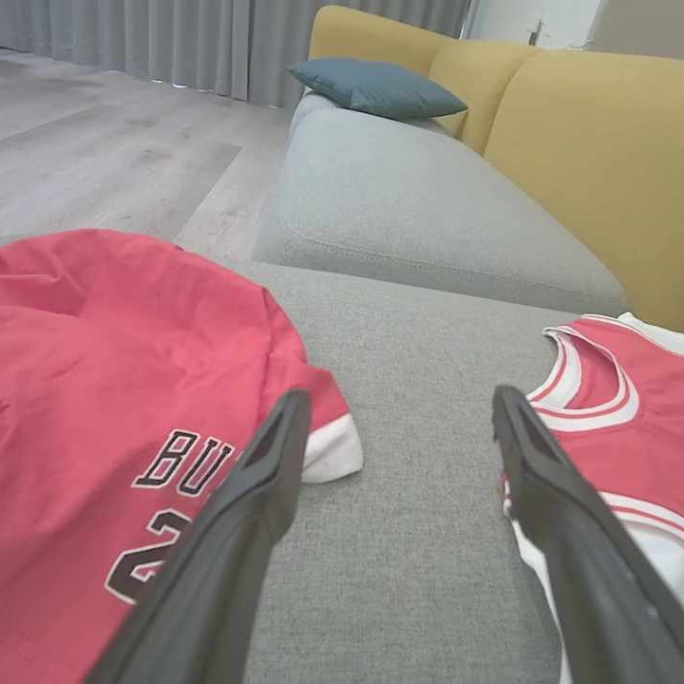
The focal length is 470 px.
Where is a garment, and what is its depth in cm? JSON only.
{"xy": [41, 386], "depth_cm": 18.3}
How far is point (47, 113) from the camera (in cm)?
188.5
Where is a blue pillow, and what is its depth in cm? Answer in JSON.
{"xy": [379, 88], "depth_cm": 149.9}
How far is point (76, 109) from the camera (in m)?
2.023
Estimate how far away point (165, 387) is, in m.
0.206
